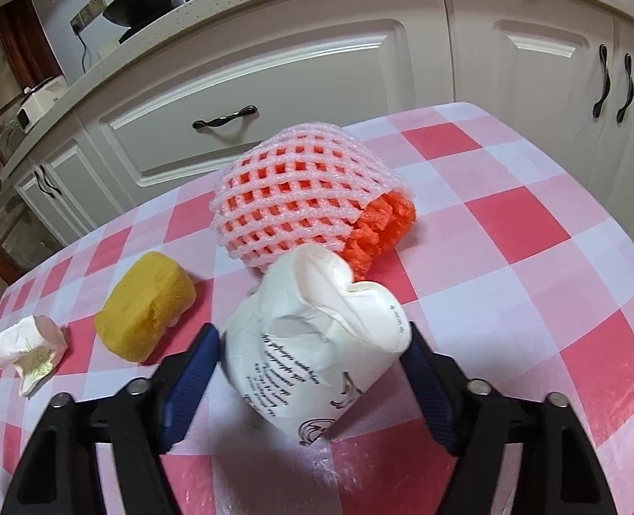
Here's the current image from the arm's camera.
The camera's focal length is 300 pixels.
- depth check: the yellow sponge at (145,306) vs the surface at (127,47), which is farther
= surface at (127,47)
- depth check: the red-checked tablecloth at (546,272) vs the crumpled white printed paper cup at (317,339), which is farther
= red-checked tablecloth
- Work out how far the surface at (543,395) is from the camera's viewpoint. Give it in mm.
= 91
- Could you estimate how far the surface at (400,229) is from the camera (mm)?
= 140
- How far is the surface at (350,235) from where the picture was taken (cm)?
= 12.0
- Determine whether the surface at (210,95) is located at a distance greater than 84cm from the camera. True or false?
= false
